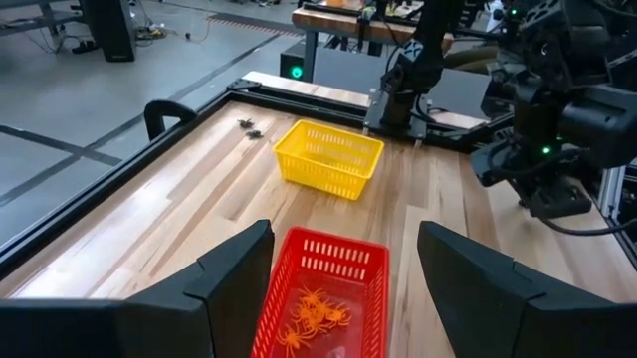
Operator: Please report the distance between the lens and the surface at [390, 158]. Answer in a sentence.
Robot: The distance between the lens and the surface at [390, 158] is 23.6 in.
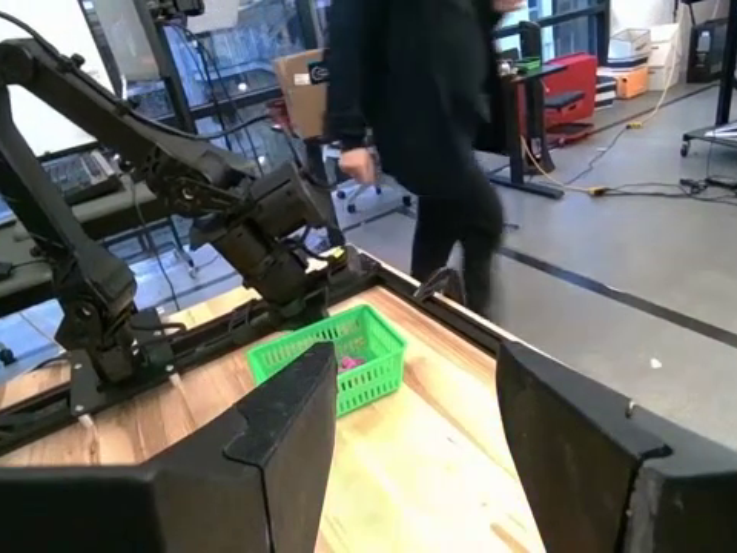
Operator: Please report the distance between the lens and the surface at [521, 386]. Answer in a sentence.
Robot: The distance between the lens and the surface at [521, 386] is 3.5 in.
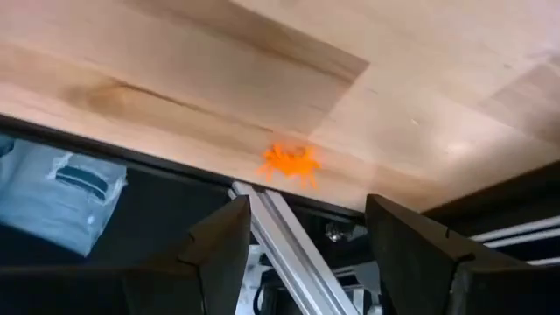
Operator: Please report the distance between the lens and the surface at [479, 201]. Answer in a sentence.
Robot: The distance between the lens and the surface at [479, 201] is 5.2 in.
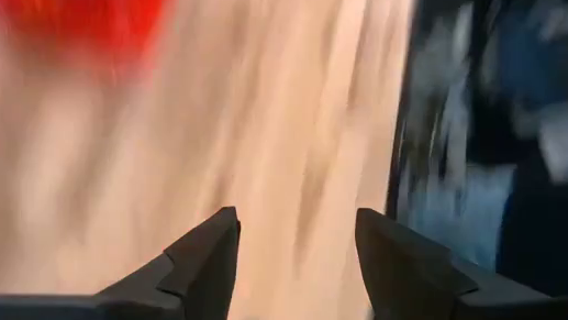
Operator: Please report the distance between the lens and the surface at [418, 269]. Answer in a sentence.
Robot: The distance between the lens and the surface at [418, 269] is 2.8 in.
